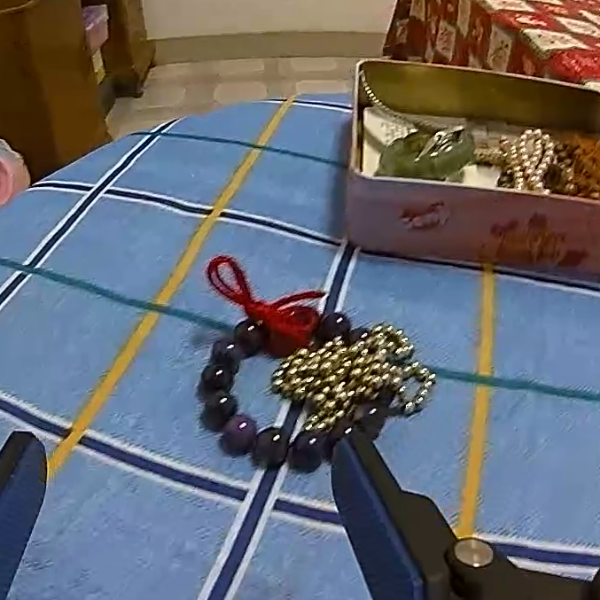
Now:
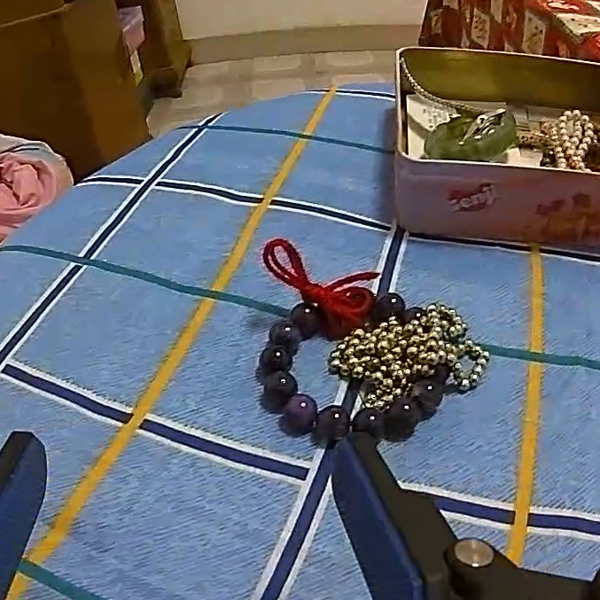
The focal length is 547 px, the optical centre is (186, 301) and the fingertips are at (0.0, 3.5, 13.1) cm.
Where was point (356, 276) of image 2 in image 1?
[301, 294]
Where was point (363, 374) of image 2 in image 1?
[305, 396]
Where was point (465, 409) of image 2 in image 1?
[409, 433]
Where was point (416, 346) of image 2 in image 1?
[360, 369]
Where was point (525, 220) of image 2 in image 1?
[480, 240]
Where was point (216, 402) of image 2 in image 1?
[156, 420]
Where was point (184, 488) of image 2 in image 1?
[121, 507]
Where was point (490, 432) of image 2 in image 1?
[434, 456]
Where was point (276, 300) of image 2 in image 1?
[220, 315]
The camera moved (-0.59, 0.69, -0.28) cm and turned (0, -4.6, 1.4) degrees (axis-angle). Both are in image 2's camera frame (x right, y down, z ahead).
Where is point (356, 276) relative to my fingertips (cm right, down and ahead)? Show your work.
Same point in image 1: (301, 294)
Lens distortion: too large to triangulate
Depth ≈ 25.5 cm
Right of the camera ≈ 8.2 cm
Down from the camera ≈ -1.2 cm
From the fingertips = (right, down, depth) - fingertips = (8.2, -1.2, 25.5) - (0.0, 3.5, 13.1) = (8.2, -4.7, 12.4) cm
Between the fingers? no
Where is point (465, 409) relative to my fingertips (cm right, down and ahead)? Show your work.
Same point in image 1: (409, 433)
Lens distortion: too large to triangulate
Depth ≈ 19.7 cm
Right of the camera ≈ 11.3 cm
Down from the camera ≈ 4.4 cm
From the fingertips = (right, down, depth) - fingertips = (11.3, 4.4, 19.7) - (0.0, 3.5, 13.1) = (11.3, 0.9, 6.6) cm
Between the fingers? no
